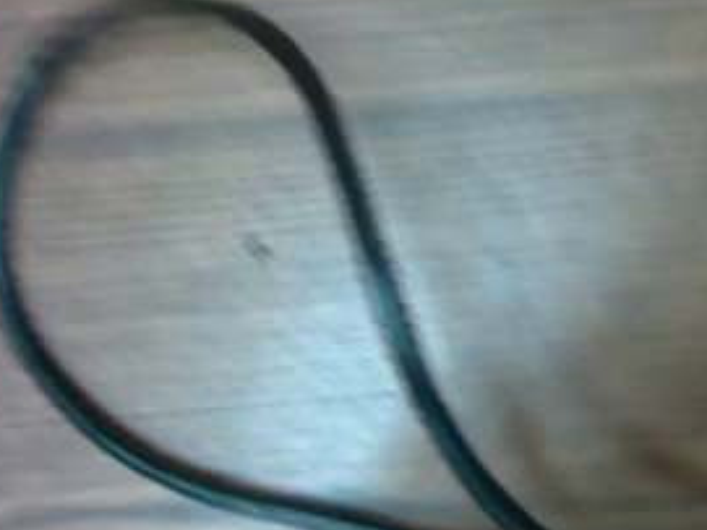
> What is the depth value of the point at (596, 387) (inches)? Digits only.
7.1
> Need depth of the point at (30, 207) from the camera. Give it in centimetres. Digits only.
21.3
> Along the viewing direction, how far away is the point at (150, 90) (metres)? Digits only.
0.208
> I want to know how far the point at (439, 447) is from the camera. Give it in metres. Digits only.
0.188
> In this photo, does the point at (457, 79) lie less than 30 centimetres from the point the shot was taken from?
yes
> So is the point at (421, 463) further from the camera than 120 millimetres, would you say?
yes
